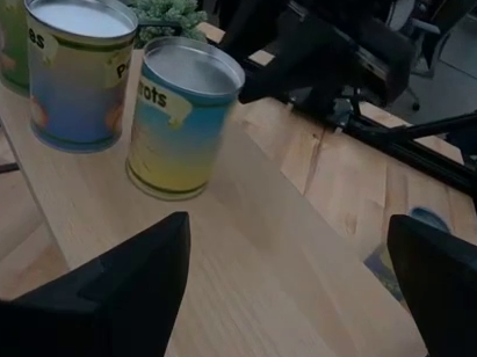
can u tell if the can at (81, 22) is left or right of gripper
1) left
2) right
1
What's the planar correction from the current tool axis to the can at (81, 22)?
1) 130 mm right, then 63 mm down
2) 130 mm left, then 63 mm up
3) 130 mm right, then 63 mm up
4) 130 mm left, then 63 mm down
2
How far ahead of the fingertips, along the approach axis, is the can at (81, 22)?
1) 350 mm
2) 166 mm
2
